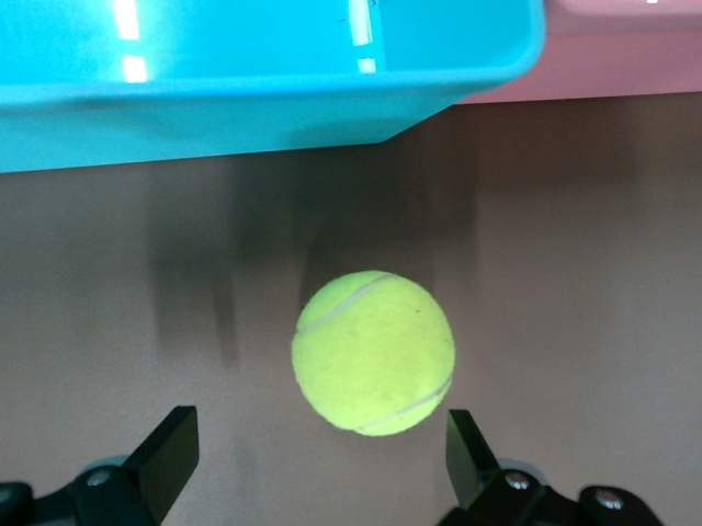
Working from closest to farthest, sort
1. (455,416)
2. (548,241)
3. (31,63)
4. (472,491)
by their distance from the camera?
(472,491), (455,416), (31,63), (548,241)

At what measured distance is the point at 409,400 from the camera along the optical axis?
15.4 cm

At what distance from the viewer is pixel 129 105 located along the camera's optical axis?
8.4 cm

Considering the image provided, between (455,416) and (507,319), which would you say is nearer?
(455,416)

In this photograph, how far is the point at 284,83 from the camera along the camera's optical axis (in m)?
0.087

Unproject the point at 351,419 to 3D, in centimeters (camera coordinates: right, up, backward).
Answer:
(-0.1, -5.6, -15.5)

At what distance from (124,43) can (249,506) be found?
8.64 inches

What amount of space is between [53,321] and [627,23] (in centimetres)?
23.7

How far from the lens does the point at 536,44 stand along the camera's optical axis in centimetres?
10.4

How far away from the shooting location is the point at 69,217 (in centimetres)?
18.3

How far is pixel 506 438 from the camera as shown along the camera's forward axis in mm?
225

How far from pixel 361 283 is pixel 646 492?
0.225m

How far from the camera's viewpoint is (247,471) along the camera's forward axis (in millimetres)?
199

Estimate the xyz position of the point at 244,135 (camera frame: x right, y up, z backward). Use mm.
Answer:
(-37, 44, -143)

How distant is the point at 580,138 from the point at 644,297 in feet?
0.323

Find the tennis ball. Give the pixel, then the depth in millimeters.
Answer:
(374, 354), 151 millimeters

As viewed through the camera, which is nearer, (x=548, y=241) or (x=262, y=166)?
(x=262, y=166)

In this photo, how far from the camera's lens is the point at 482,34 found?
128 millimetres
